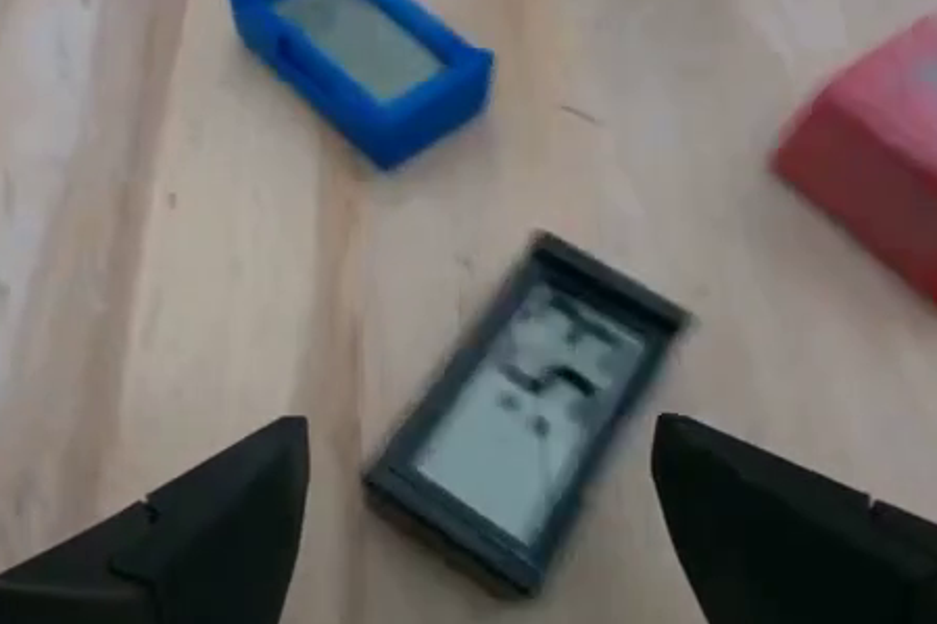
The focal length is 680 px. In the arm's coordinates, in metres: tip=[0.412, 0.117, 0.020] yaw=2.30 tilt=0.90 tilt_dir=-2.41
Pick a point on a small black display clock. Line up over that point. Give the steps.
Small black display clock: pixel (483, 472)
Spot straight below the gripper: (475, 459)
Offset right in the image: about 0.002 m
Offset up in the image: about -0.003 m
Image right, in the arm's axes = (cos(yaw), sin(yaw)) = (cos(2.30), sin(2.30)) = (-0.666, 0.746)
Image up, in the arm's axes = (-sin(yaw), cos(yaw)) = (-0.746, -0.666)
Move = offset right * image right + offset up * image up = 0.002 * (-0.666, 0.746) + (-0.003) * (-0.746, -0.666) = (0.001, 0.003) m
Goal = tip + move = (0.412, 0.117) + (0.001, 0.003) = (0.413, 0.120) m
Distance to move = sqrt(0.001^2 + 0.003^2) = 0.003 m
Lined up to begin with (within 0.02 m)? 0.003 < 0.02, so yes
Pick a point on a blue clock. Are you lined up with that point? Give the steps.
Blue clock: pixel (372, 59)
Spot straight below the gripper: (475, 459)
Offset right in the image: about -0.020 m
Offset up in the image: about 0.096 m
Image right, in the arm's axes = (cos(yaw), sin(yaw)) = (cos(2.30), sin(2.30)) = (-0.666, 0.746)
Image up, in the arm's axes = (-sin(yaw), cos(yaw)) = (-0.746, -0.666)
Move = offset right * image right + offset up * image up = -0.020 * (-0.666, 0.746) + 0.096 * (-0.746, -0.666) = (-0.058, -0.079) m
Goal = tip + move = (0.412, 0.117) + (-0.058, -0.079) = (0.354, 0.038) m
Distance to move = sqrt((-0.058)^2 + (-0.079)^2) = 0.098 m
Lined up (within 0.02 m)? 0.098 >= 0.02, so no
